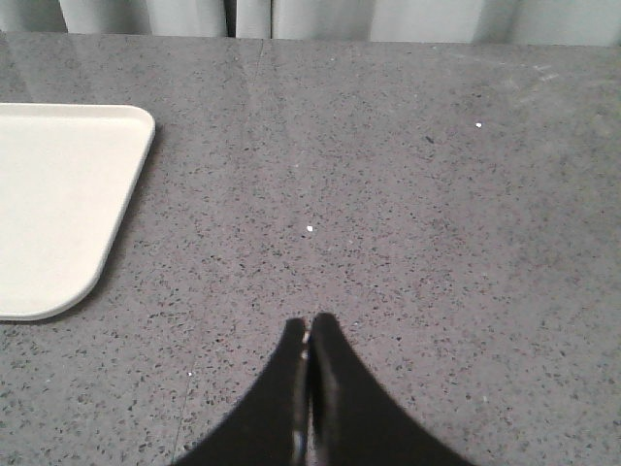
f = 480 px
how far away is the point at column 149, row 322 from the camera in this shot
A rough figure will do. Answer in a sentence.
Measured from the camera, the point at column 149, row 322 is 29 centimetres away.
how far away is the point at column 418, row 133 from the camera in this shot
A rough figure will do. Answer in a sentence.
Measured from the camera, the point at column 418, row 133 is 43 centimetres away.
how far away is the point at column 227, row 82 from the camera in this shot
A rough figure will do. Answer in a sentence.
Measured from the camera, the point at column 227, row 82 is 49 centimetres away.
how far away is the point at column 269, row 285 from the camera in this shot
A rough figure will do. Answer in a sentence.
Measured from the camera, the point at column 269, row 285 is 31 centimetres away.
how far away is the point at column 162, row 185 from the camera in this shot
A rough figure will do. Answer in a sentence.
Measured from the camera, the point at column 162, row 185 is 38 centimetres away.
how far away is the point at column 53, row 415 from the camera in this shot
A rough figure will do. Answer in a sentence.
Measured from the camera, the point at column 53, row 415 is 25 centimetres away.
